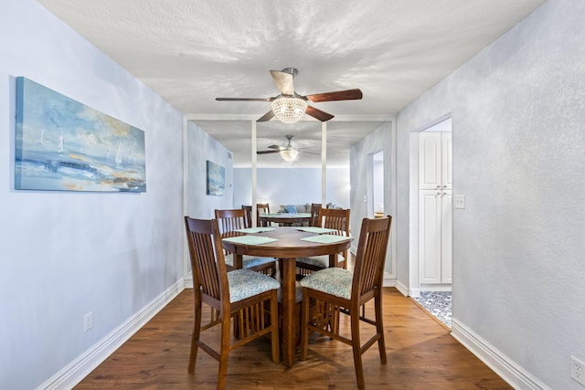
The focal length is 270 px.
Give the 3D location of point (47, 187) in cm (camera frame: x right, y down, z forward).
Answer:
(-140, -4, 156)

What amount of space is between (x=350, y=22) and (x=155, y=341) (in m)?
2.79

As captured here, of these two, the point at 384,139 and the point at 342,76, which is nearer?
the point at 342,76

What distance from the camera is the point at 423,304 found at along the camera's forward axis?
10.0 ft

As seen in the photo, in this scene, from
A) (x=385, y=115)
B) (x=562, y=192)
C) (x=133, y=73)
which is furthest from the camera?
(x=385, y=115)

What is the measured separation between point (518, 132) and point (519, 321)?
46.5 inches

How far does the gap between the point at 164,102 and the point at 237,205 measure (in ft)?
19.4

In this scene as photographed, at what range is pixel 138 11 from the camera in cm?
161

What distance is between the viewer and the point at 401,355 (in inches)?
80.6

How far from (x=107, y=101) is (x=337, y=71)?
188 centimetres

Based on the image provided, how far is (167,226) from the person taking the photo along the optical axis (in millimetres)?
3148

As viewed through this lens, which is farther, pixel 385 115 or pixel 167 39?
pixel 385 115

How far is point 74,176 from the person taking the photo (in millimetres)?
1751

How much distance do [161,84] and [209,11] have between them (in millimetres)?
1311

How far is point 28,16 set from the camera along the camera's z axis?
149 centimetres

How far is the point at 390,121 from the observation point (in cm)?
375

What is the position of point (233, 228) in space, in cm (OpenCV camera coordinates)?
(-67, 39, 312)

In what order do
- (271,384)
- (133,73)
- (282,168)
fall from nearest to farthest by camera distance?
(271,384) → (133,73) → (282,168)

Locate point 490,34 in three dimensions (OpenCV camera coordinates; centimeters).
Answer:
(132, -108, 183)

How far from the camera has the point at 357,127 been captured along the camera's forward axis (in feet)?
13.7

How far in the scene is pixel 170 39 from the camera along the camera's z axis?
1892mm

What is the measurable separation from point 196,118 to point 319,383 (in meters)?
3.28
